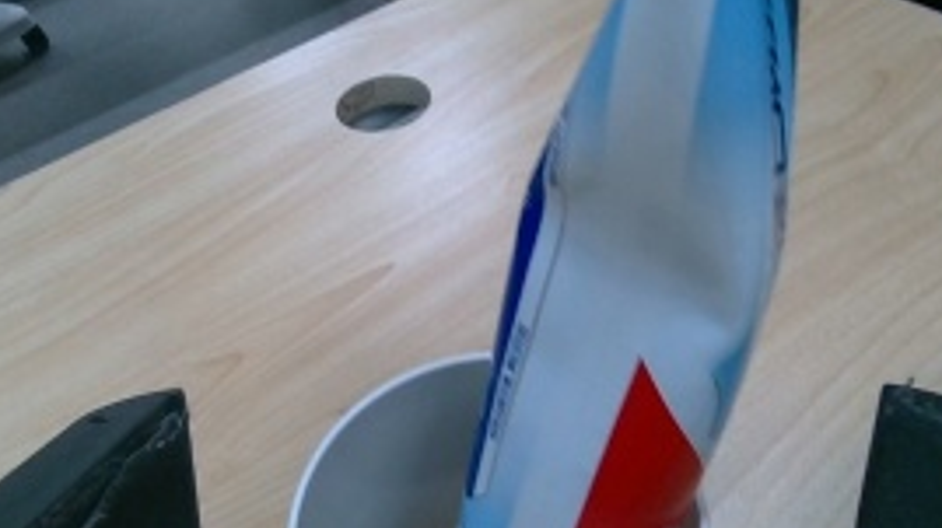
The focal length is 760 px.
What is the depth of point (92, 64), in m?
1.688
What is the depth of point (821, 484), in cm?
23.6
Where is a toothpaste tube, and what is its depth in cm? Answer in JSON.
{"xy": [653, 218], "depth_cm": 10.3}
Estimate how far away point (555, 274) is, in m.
0.117
